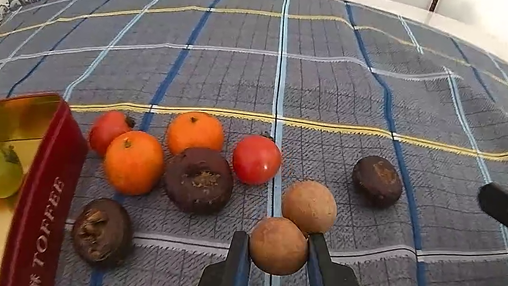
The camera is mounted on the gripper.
For the sentence 'the dark fruit at column 199, row 182 is ___ than the round brown fruit at column 277, row 241', which word would give a correct statement, smaller or bigger?
=> bigger
If the wrist camera rolled 180 degrees about its lens axis, on which side of the dark fruit at column 199, row 182 would the round brown fruit at column 277, row 241 appear, right or left?
=> left
Which way would a fan aimed from the round brown fruit at column 277, row 241 at the dark fruit at column 199, row 182 push the air, left or right as seen by the camera?
=> left
Would a sleeve tailored to the round brown fruit at column 277, row 241 be too loose on the dark fruit at column 199, row 182?
=> no
